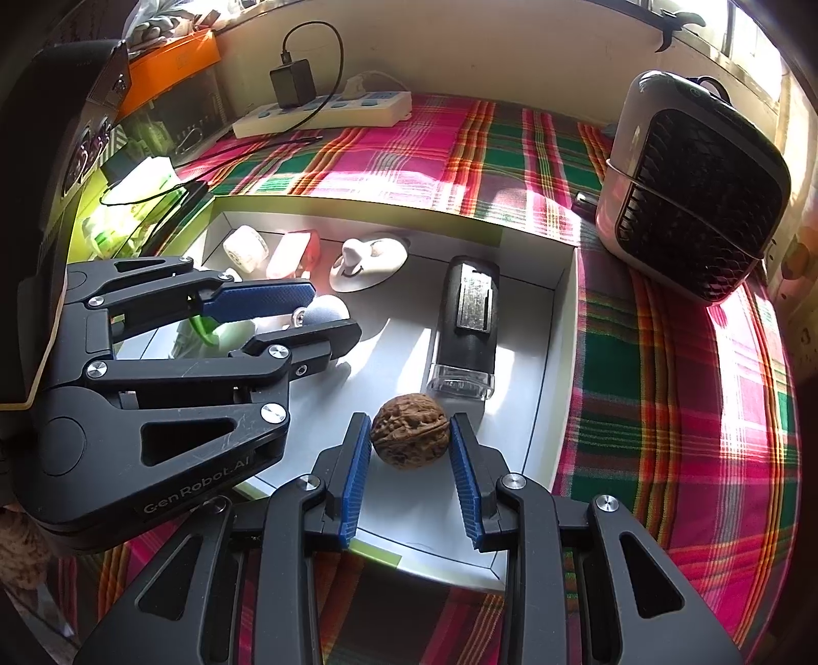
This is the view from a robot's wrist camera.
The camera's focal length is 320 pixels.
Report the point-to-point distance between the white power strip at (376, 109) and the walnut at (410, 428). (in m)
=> Approx. 0.331 m.
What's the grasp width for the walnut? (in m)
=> Approx. 0.028 m.
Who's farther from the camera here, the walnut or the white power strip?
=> The white power strip.
